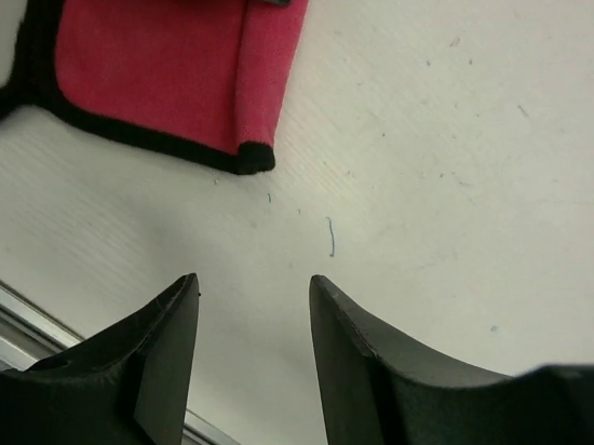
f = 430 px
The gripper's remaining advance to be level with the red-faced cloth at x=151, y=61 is 0.12 meters.
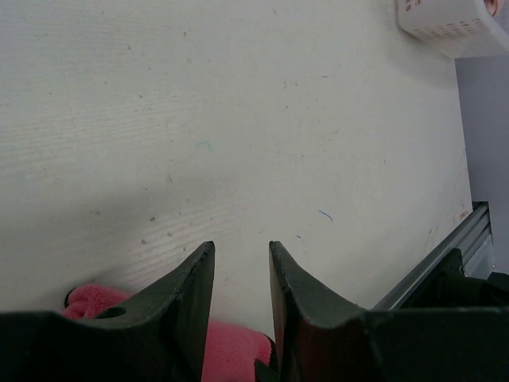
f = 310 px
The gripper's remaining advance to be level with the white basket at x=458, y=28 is 0.33 meters.
